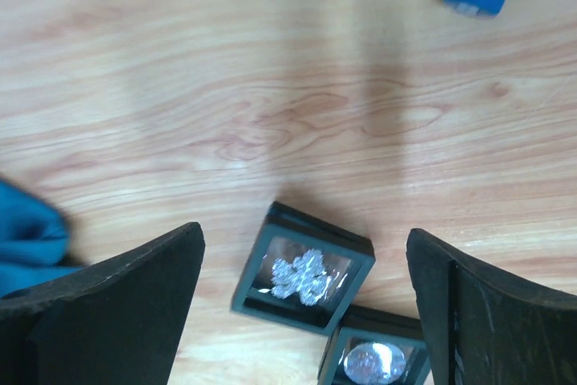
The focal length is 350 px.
Check whether the garment at (24, 232) lies right of the TCP. (yes/no)
Answer: No.
How far are the gripper fingertips from the black square box at (309, 257), in mm?
Answer: About 65mm.
